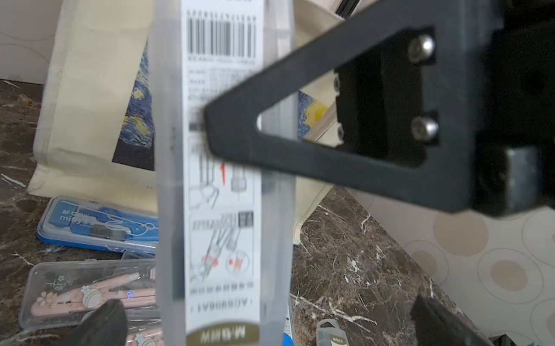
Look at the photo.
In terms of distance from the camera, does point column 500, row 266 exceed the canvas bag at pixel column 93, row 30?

yes

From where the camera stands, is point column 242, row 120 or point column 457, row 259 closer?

point column 242, row 120

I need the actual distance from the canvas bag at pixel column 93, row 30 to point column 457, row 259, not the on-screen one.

77.0 cm

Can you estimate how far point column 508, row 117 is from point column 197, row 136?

8.6 cm

